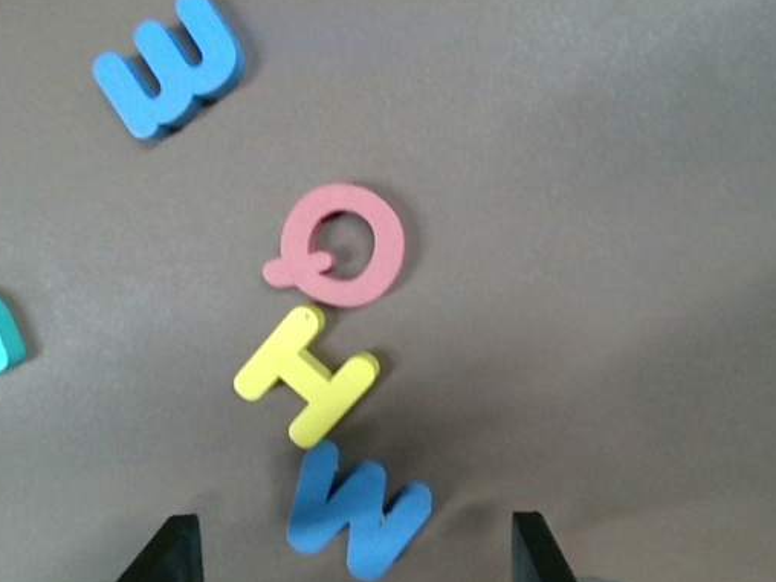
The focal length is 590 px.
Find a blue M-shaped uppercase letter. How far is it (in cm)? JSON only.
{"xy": [150, 116], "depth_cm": 15.4}
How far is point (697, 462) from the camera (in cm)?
16.3
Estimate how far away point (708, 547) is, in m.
0.167
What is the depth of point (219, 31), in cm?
15.0
